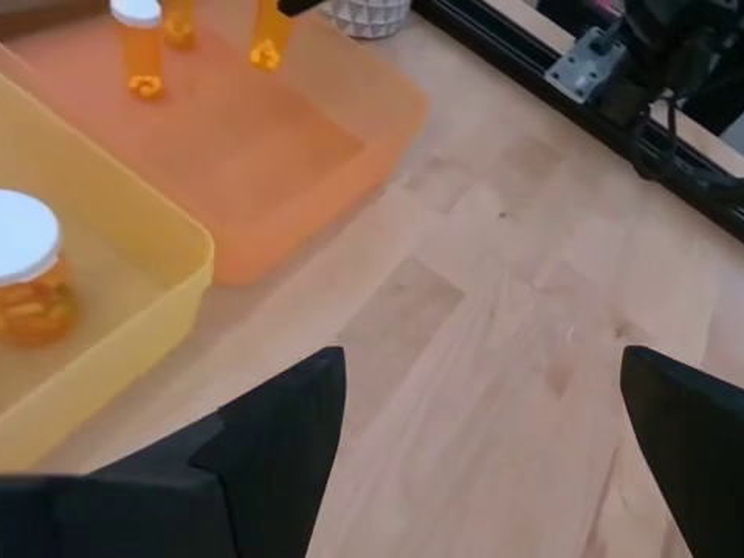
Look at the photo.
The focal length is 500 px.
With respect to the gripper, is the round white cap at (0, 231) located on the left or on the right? left
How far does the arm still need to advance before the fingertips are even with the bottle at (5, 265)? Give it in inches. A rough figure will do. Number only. 3
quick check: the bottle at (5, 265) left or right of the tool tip left
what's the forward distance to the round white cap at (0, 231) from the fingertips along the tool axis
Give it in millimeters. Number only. 96
